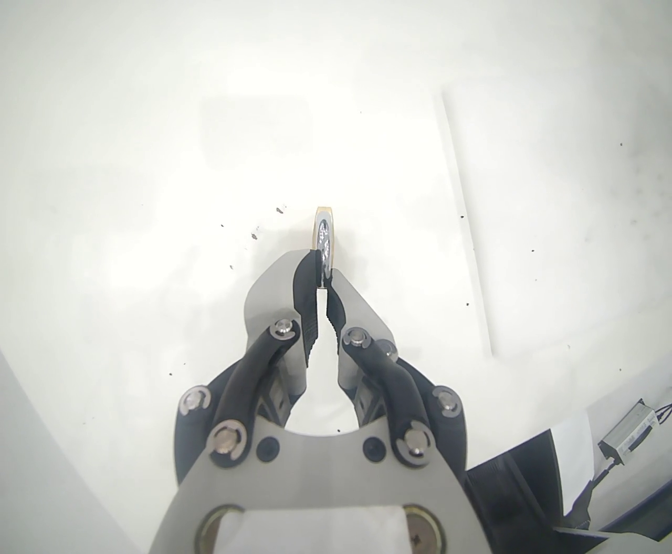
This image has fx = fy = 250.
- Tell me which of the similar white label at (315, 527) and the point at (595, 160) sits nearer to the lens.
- the similar white label at (315, 527)
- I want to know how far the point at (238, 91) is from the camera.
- 15.4 centimeters
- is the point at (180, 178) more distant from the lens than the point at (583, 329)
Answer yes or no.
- no
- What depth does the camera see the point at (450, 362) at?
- 18.4 centimeters
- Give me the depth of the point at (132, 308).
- 16.4 centimeters
